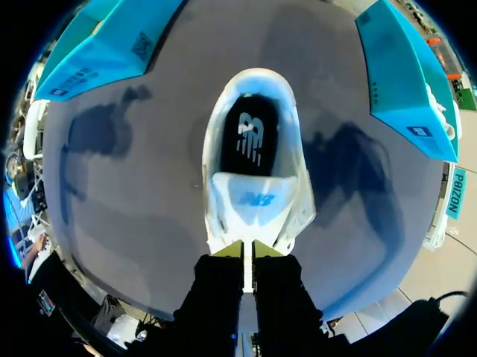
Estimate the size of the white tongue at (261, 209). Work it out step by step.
Real size ~ 5.6 cm
Opposite edges: (217, 207), (288, 211)
Size in the image = sqrt((288 - 217)**2 + (211 - 207)**2) = 71 px
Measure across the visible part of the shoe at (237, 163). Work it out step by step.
Real size ~ 8.7 cm
Opposite edges: (202, 167), (303, 158)
Size in the image = sqrt((303 - 202)**2 + (167 - 158)**2) = 101 px
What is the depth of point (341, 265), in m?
0.276
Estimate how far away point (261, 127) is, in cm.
16.7
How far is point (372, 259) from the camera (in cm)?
28.8
